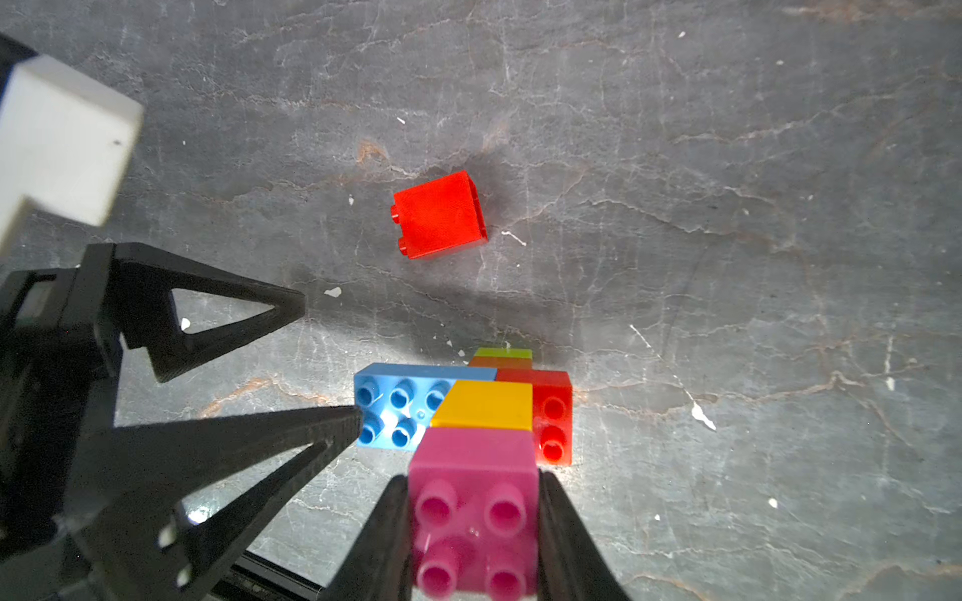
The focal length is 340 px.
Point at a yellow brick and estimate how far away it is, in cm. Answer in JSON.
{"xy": [479, 403], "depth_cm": 11.3}
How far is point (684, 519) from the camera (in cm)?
18.6
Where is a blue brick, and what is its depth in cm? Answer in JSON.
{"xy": [399, 393], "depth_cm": 14.6}
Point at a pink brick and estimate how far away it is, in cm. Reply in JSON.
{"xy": [472, 474], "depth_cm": 8.0}
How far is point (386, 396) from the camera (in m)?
0.15
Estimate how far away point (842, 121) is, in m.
0.16
